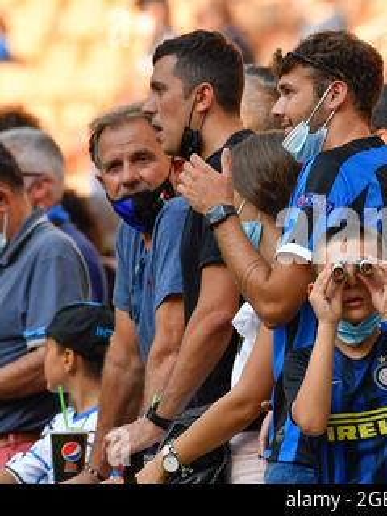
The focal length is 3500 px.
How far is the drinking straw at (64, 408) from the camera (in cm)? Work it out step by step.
Edge pixels: (59, 386), (67, 428)
Physical size ≈ 18.9 cm
Apparent size = √((67 − 59)² + (428 − 386)²) = 43 px
Distance = focal length × physical size ÷ apparent size = 3500 × 18.9 ÷ 43 = 1538.4 cm
